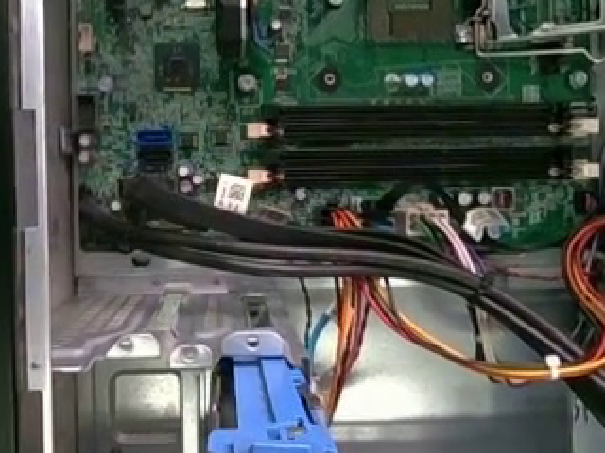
Prompt: Range to the surface at (x=303, y=444) in centimetres? Answer in JSON.
Response: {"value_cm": 14.0}

Prompt: How far does the surface at (x=222, y=212) lie from the point of view of this shot in centimetres? Answer in JSON.
Response: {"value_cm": 28.2}

Prompt: From the camera, how far is the surface at (x=428, y=355) in centimetres? Answer in JSON.
Response: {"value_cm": 38.2}

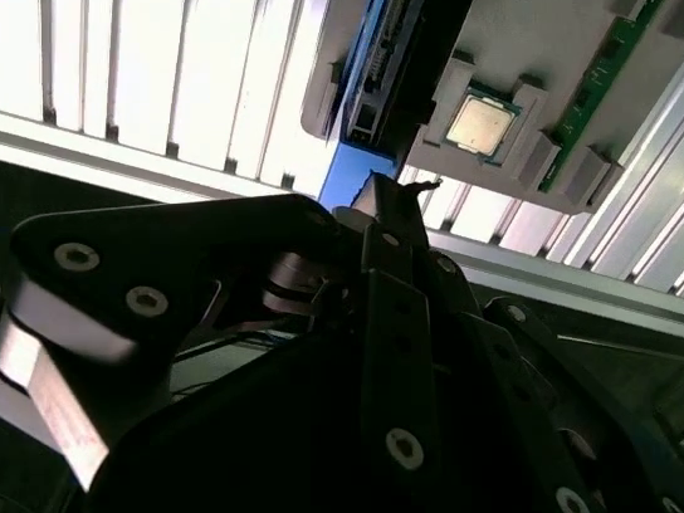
Prompt: Range to the surface at (x=565, y=245) in centimetres? Answer in JSON.
Response: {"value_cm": 36.7}

Prompt: How far does the surface at (x=439, y=71) lie from the point of view of this shot in centimetres? Answer in JSON.
Response: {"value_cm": 15.1}

Prompt: From the camera, how far is the surface at (x=59, y=72) in centimetres? Answer in JSON.
Response: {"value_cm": 30.3}

